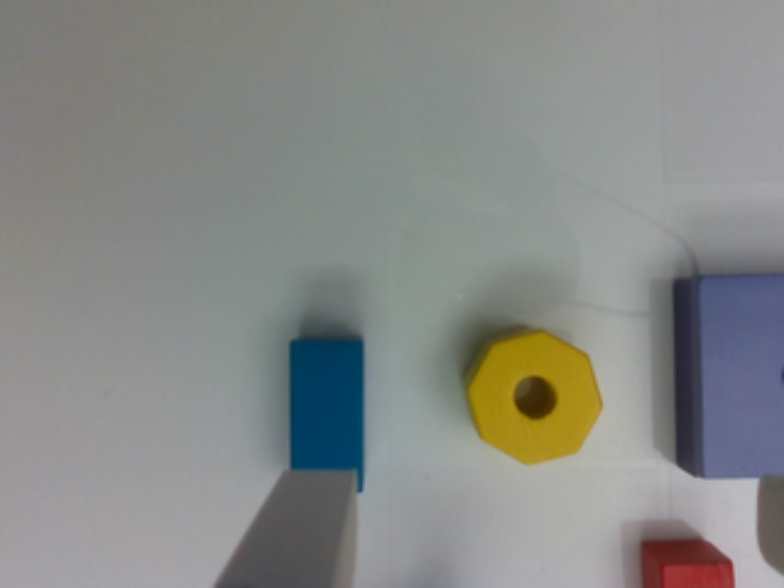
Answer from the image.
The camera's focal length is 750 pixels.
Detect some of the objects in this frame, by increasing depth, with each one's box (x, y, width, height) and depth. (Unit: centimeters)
blue rectangular block: [674, 274, 110, 204]; 29.1 cm
red cube: [642, 539, 93, 49]; 29.5 cm
blue rectangular block: [292, 338, 71, 152]; 29.7 cm
yellow heptagonal nut: [466, 331, 137, 135]; 30.9 cm

